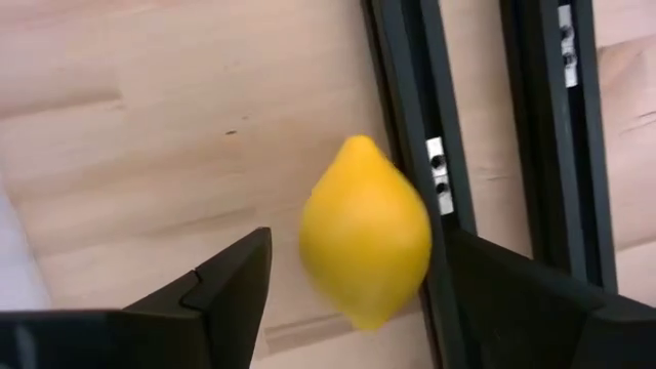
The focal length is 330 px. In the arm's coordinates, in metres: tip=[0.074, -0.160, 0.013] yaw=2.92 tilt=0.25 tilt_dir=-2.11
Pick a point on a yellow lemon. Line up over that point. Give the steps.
Yellow lemon: at (365, 231)
Spot straight below the gripper: (357, 243)
Gap right in the picture ≈ 0.002 m
Gap up in the picture ≈ 0.006 m
Picture right, in the arm's axes = (cos(yaw), sin(yaw)) = (cos(2.92), sin(2.92)) = (-0.976, 0.220)
Picture up, in the arm's axes = (-sin(yaw), cos(yaw)) = (-0.220, -0.976)
Move = gap right × picture right + gap up × picture up = 0.002 × (-0.976, 0.220) + 0.006 × (-0.220, -0.976) = (-0.003, -0.005) m
Target = tip + move = (0.074, -0.160) + (-0.003, -0.005) = (0.071, -0.165) m
Length of the move = √((-0.003)² + (-0.005)²) = 0.006 m
Lined up before moving (within 0.02 m)? 0.006 < 0.02, so yes
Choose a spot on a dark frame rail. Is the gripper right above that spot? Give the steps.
Dark frame rail: at (411, 103)
Spot straight below the gripper: (357, 243)
Gap right in the picture ≈ 0.021 m
Gap up in the picture ≈ 0.047 m
Picture right, in the arm's axes = (cos(yaw), sin(yaw)) = (cos(2.92), sin(2.92)) = (-0.976, 0.220)
Picture up, in the arm's axes = (-sin(yaw), cos(yaw)) = (-0.220, -0.976)
Move = gap right × picture right + gap up × picture up = 0.021 × (-0.976, 0.220) + 0.047 × (-0.220, -0.976) = (-0.031, -0.041) m
Target = tip + move = (0.074, -0.160) + (-0.031, -0.041) = (0.043, -0.201) m
Length of the move = √((-0.031)² + (-0.041)²) = 0.051 m
Lined up (within 0.02 m)? 0.051 ≥ 0.02, so no
